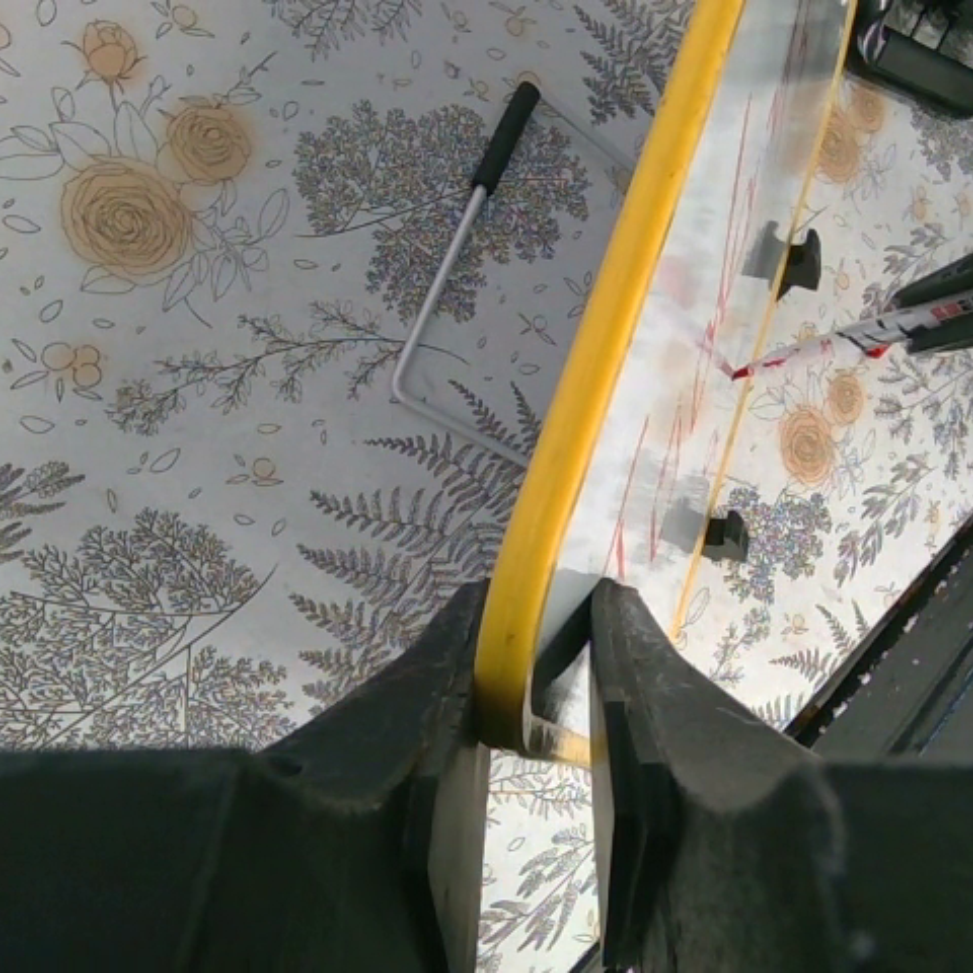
If the black handle at pixel 526,96 were picked up and set down at the marker at pixel 878,333, which way would it have moved across the image: left or right?
right
Can you tell me whether moving the gripper 10 centimeters forward would bring its fingertips beyond the marker at pixel 878,333? True or false?
false
Going by the picture alone, is the black handle at pixel 526,96 up or down from the marker at pixel 878,333? One word.
up
